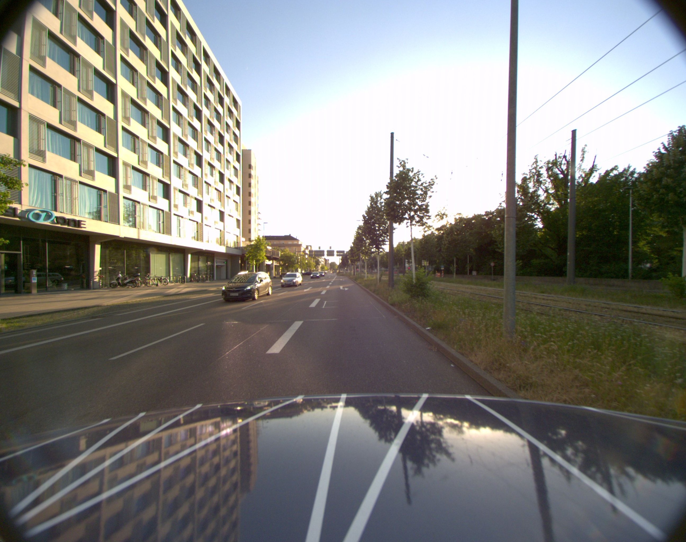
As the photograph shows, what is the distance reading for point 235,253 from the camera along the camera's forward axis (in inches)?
1551

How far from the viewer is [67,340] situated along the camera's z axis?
21.9 ft

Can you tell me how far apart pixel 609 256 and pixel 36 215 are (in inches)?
1749

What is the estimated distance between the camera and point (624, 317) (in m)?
7.54

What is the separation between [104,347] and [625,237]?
3778 cm

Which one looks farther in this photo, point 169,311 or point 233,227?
point 233,227

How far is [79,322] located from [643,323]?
60.4ft

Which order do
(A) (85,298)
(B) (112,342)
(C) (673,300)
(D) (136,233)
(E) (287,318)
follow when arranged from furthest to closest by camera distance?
(D) (136,233)
(A) (85,298)
(C) (673,300)
(E) (287,318)
(B) (112,342)

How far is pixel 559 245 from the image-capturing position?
1185 inches

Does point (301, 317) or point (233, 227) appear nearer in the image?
point (301, 317)

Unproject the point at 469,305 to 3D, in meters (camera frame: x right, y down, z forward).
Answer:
(4.91, 1.23, 9.43)

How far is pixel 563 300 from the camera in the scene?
11383 millimetres

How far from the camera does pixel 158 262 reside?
69.8 meters

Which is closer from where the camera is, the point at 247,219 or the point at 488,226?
the point at 488,226

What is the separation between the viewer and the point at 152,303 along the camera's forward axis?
13.6 metres

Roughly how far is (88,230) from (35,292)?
4.76 m

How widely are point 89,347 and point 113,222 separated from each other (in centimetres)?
1827

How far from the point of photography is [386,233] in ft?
60.2

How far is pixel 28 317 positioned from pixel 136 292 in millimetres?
9611

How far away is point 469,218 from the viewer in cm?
4946

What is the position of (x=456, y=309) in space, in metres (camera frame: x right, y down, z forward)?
(3.81, 1.22, 8.17)

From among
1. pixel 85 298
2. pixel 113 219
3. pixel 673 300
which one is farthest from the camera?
pixel 113 219

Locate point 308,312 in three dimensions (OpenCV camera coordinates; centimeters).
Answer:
(-148, 159, 990)
